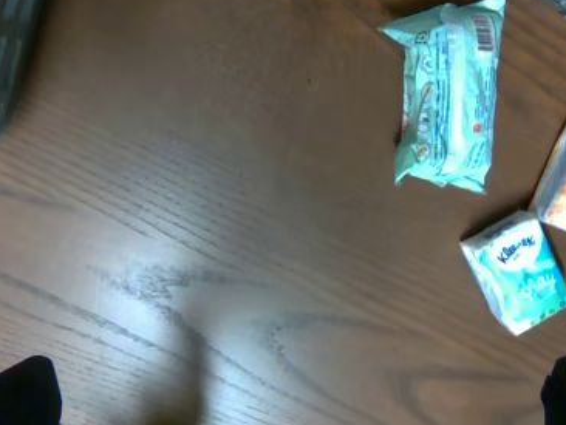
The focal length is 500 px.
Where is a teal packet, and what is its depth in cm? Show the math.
Position in the image: (450, 36)
Endpoints: (428, 180), (444, 4)
Size in pixels = √((444 - 428)² + (180 - 4)²) = 177 px
Physical size ≈ 10.8 cm
Distance = focal length · physical size / size in pixels = 500 · 10.8 / 177 = 30.5 cm
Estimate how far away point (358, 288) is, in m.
0.369
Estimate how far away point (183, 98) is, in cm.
33.0
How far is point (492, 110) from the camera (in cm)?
32.2
